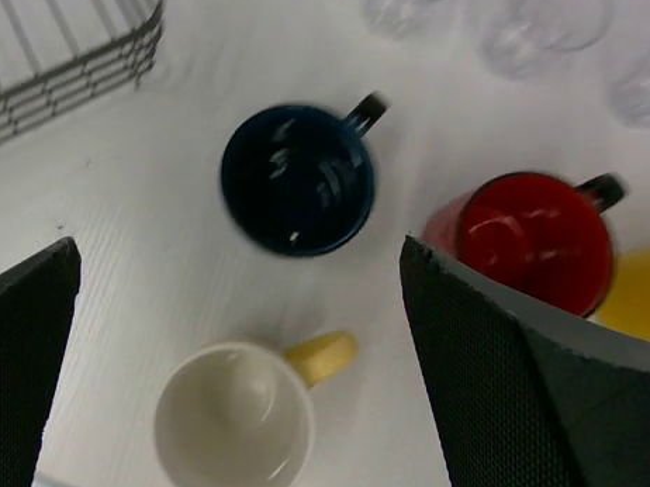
Question: Would the hand remain short of the dark blue handled mug following a 9 cm forward move along its axis? Answer yes or no.
Answer: Yes.

Question: Would a move to the left bring the gripper in line with the dark blue handled mug? Answer yes or no.
Answer: No.

